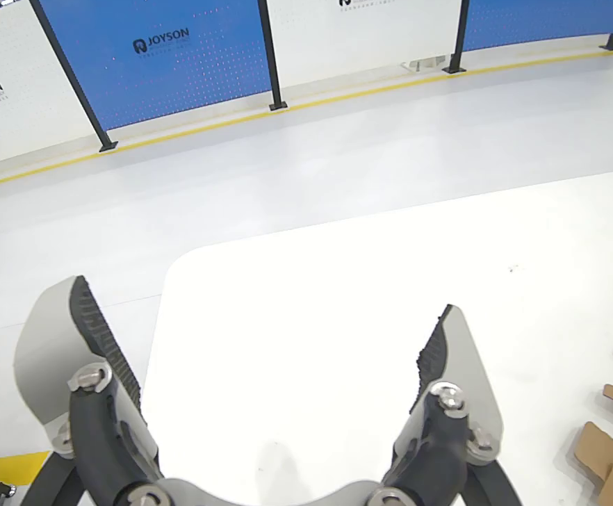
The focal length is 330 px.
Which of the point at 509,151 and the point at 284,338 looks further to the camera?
the point at 509,151

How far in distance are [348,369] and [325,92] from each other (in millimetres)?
2560

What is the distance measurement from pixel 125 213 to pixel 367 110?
164.8cm

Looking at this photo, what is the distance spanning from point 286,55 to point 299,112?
0.355 m

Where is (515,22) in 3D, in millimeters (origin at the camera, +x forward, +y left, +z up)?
(2586, -1479, 1634)

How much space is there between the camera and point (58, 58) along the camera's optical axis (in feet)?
6.580

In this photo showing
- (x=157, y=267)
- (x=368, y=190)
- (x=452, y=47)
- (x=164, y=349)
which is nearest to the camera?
(x=164, y=349)

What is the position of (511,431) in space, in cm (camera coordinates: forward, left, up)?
(24.1, -15.1, -13.0)

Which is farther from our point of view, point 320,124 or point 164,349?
point 320,124

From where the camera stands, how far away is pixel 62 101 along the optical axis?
2.141m

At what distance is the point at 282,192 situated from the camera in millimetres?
1705

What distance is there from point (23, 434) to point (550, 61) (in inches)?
151.09

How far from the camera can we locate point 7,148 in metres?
2.186

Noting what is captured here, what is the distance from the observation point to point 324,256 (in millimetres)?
398

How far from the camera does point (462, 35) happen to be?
253.2cm

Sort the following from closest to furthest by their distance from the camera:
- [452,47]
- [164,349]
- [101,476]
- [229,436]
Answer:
[101,476] → [229,436] → [164,349] → [452,47]

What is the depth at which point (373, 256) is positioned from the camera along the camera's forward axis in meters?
0.391

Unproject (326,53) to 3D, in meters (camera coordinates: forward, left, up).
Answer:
(2.364, -0.126, 1.322)

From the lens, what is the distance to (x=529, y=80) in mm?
2450

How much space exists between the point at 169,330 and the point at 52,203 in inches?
83.75

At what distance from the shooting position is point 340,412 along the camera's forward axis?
0.259 m

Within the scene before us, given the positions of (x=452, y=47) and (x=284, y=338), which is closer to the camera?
(x=284, y=338)

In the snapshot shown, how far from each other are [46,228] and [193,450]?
1.998 m
